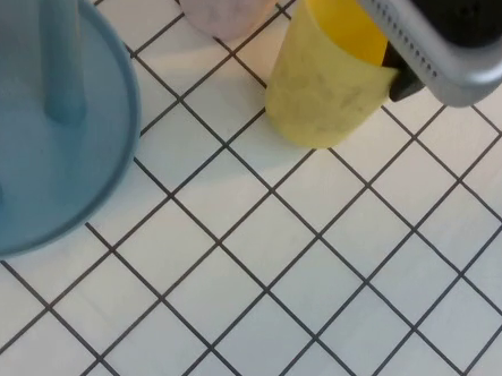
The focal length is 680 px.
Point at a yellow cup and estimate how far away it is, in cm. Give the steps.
Pixel: (330, 82)
Opposite edges: (281, 50), (388, 91)
Apparent size = sqrt((388 - 281)^2 + (91 - 50)^2) = 115 px
Physical size: about 6.4 cm
Distance = focal length * physical size / apparent size = 680 * 6.4 / 115 = 37.8 cm
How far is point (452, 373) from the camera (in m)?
0.42
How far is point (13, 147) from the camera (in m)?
0.41
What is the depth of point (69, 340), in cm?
38.4
